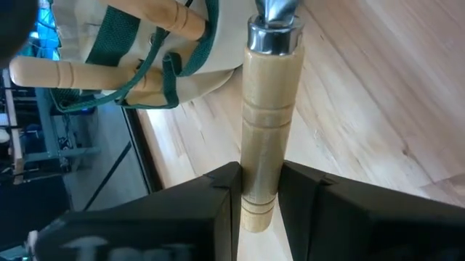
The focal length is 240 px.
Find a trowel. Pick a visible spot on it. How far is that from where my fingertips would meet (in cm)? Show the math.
Where the fingertips would meet: pixel (255, 173), depth: about 11.0 cm
Trowel: pixel (267, 109), depth: about 7.6 cm
Forward = object depth - fingertip depth = 7.6 - 11.0 = -3.4 cm
Right of the fingertips: about 0.1 cm
Down from the fingertips: about -2.7 cm
Total distance = sqrt(forward^2 + right^2 + down^2) = sqrt((-3.4)^2 + 0.1^2 + (-2.7)^2) = 4.3 cm
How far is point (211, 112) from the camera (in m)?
0.29
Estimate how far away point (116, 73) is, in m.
0.17
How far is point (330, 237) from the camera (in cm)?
5.8
